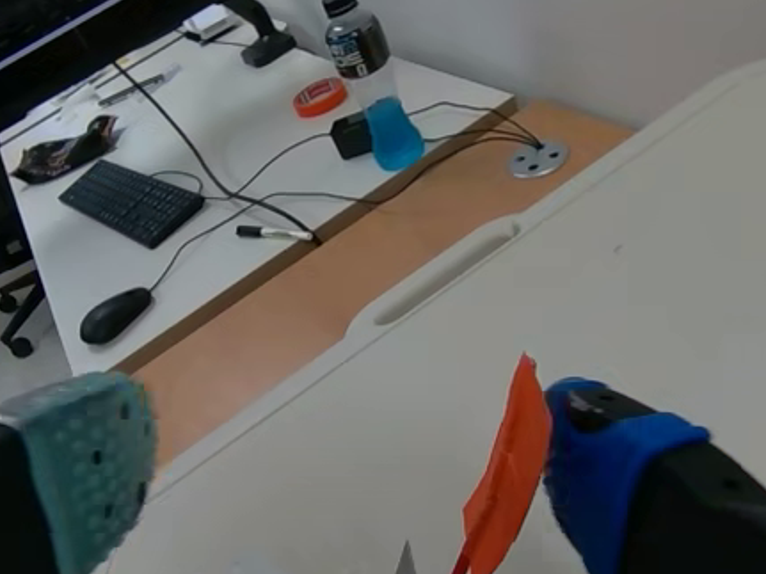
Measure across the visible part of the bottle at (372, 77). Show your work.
Actual span ≈ 5.7 cm
Endpoints: (350, 87), (393, 69)
Span in the image = √((393 - 350)² + (87 - 69)²) = 47 px
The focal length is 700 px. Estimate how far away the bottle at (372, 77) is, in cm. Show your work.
Depth = focal length · actual span / span in the image = 700 · 5.7 / 47 = 84.9 cm
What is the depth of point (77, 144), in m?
1.332
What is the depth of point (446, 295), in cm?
39.6
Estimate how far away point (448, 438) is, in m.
0.332
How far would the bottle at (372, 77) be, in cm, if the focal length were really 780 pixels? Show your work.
Depth = focal length · actual span / span in the image = 780 · 5.7 / 47 = 94.6 cm
